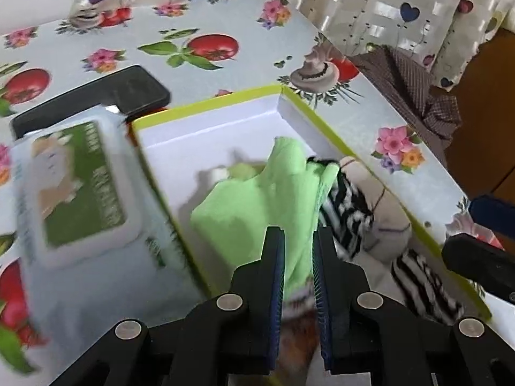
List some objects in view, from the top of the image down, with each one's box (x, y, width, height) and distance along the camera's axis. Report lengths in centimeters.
- brown checkered cloth: [351, 46, 110, 119]; 62.5 cm
- wet wipes pack: [12, 107, 191, 258]; 14.0 cm
- light blue cloth: [21, 141, 184, 224]; 14.5 cm
- black and white striped sock: [391, 249, 73, 76]; 17.4 cm

